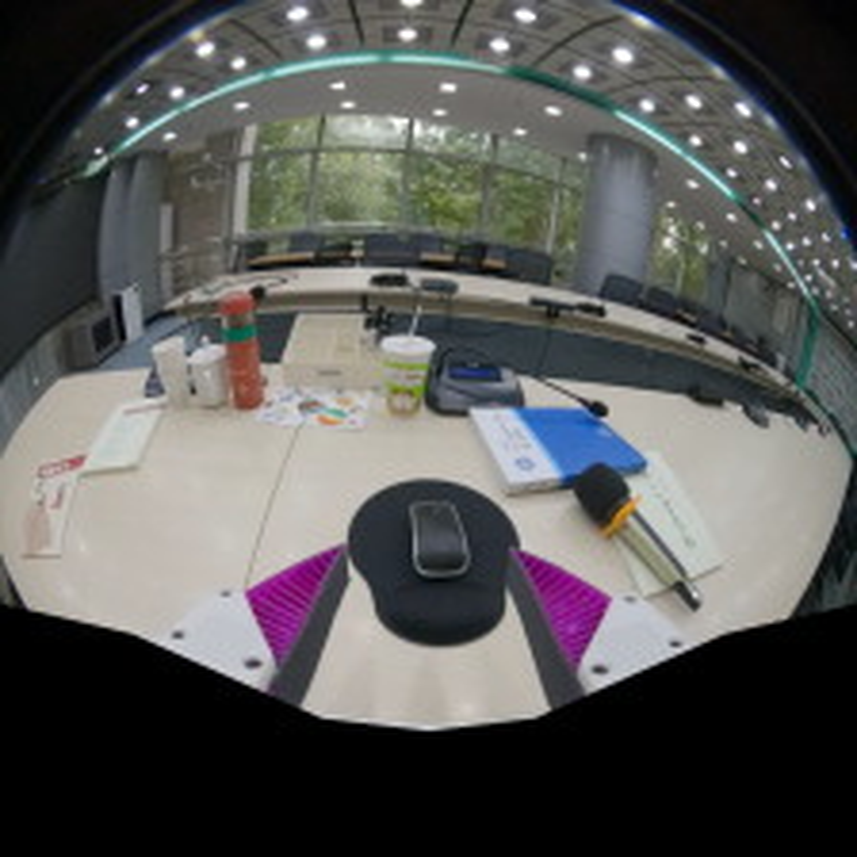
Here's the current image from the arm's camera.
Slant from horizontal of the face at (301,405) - 3 deg
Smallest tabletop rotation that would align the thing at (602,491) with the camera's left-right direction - 58 deg
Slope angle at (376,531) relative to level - 1 deg
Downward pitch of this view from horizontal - 34 deg
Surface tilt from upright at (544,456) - 88 deg
